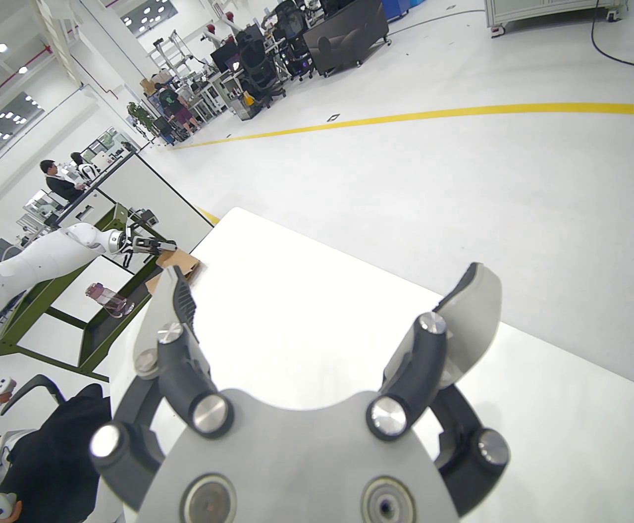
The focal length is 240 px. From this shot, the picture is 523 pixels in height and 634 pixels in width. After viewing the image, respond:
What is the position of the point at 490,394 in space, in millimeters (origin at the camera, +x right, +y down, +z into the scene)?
(189, 155, 231)

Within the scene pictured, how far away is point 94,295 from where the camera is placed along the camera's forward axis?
3.171 ft

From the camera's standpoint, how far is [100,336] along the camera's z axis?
3.348ft

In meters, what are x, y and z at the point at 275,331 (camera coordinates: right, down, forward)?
(-0.065, 0.149, 0.421)

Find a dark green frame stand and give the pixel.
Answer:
(75,316)

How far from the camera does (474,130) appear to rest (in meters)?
1.380

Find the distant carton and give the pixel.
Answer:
(181,259)

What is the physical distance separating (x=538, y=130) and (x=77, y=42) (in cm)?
651.0

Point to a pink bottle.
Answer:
(107, 296)

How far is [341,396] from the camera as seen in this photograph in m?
0.305

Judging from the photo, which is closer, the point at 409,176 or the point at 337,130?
the point at 409,176

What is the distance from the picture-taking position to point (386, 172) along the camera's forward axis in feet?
4.996

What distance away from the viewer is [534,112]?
123.3 centimetres

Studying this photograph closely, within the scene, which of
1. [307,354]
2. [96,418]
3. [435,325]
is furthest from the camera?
[96,418]

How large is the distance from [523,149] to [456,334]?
1573 mm

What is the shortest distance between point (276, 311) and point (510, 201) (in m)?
1.158

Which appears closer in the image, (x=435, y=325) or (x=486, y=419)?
(x=435, y=325)

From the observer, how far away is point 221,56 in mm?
2704

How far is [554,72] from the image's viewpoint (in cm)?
135.1

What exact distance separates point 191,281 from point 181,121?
3.636 m
